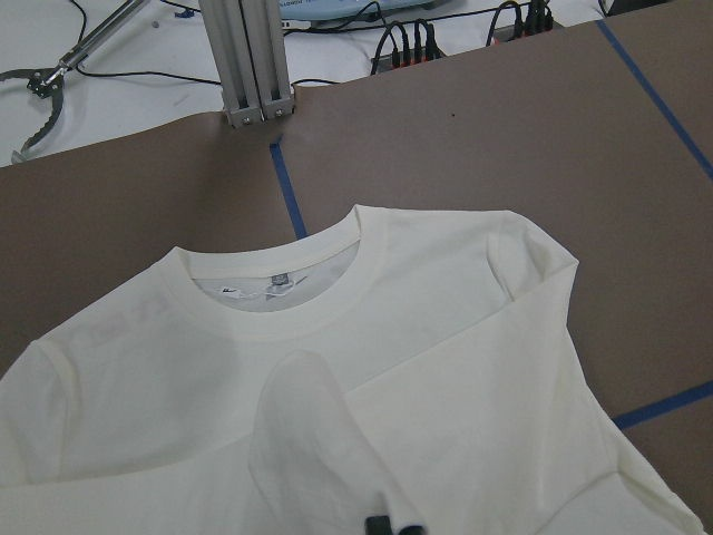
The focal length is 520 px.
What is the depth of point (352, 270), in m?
0.452
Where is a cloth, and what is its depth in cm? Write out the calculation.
Location: (167, 412)
Edges: (10, 370), (580, 370)
Size in the image = 580 - 10 = 570 px
Physical size ≈ 45.1 cm
Distance = focal length · physical size / size in the image = 520 · 45.1 / 570 = 41.1 cm
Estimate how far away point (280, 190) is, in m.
0.489
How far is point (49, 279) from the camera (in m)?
0.447
